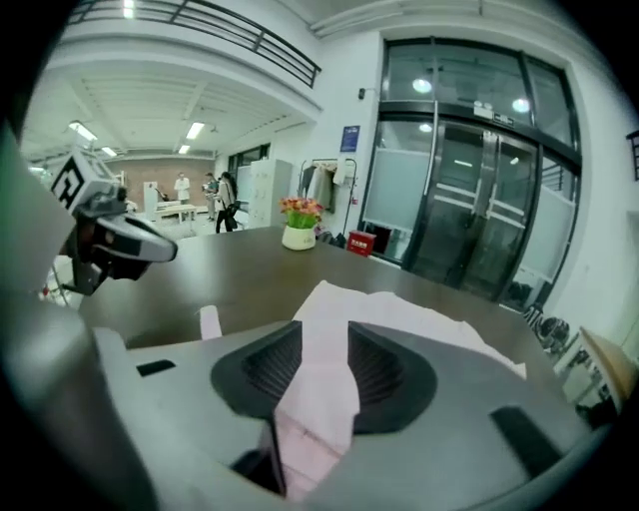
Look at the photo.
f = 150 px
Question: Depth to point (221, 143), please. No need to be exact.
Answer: Looks like 411 cm.

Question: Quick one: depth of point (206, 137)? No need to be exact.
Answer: That's 329 cm.

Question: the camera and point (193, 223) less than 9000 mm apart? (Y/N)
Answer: Y

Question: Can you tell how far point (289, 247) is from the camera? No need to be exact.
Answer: Point (289, 247) sits about 54 cm away.

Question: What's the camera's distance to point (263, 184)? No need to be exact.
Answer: Close to 282 cm.

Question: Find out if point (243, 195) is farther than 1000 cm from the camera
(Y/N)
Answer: N

